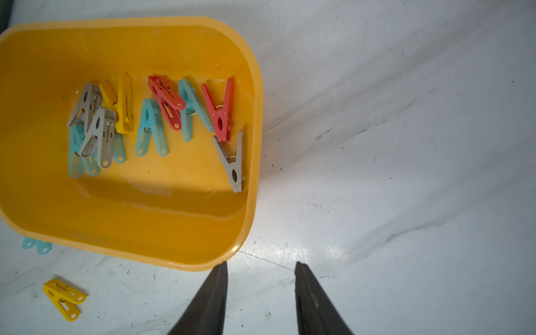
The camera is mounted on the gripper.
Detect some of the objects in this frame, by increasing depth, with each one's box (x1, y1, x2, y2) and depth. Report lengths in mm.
- red clothespin: [201, 77, 234, 142]; 181 mm
- red clothespin: [148, 76, 186, 131]; 183 mm
- gray clothespin: [212, 130, 243, 193]; 184 mm
- light blue clothespin: [178, 78, 214, 142]; 188 mm
- gray clothespin: [78, 106, 116, 168]; 189 mm
- gray clothespin: [67, 83, 102, 133]; 193 mm
- light blue clothespin: [136, 99, 168, 157]; 194 mm
- yellow clothespin: [115, 73, 133, 134]; 196 mm
- yellow clothespin: [99, 82, 117, 111]; 196 mm
- light blue clothespin: [113, 131, 126, 164]; 208 mm
- light blue clothespin: [69, 123, 100, 178]; 214 mm
- yellow clothespin: [43, 279, 87, 322]; 231 mm

